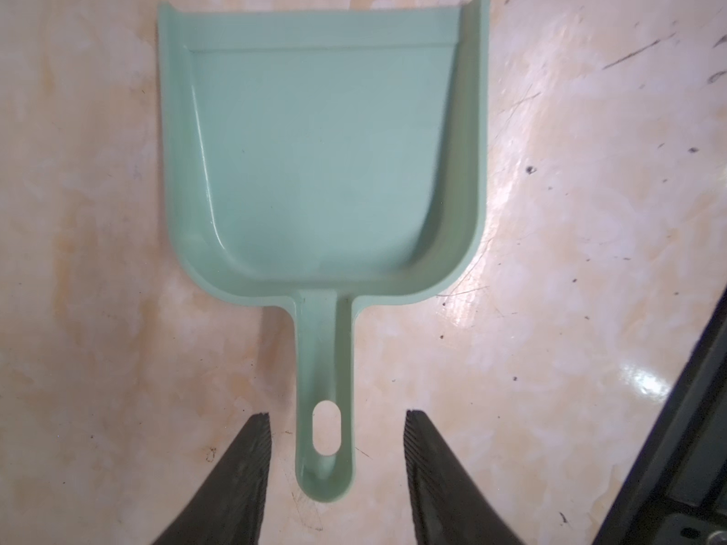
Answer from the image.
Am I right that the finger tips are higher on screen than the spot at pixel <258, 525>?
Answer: Yes
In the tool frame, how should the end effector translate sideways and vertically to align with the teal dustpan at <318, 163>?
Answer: 0.5 centimeters left / 5.8 centimeters up
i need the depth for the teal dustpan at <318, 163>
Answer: Roughly 15.5 centimeters
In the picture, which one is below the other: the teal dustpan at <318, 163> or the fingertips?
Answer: The fingertips
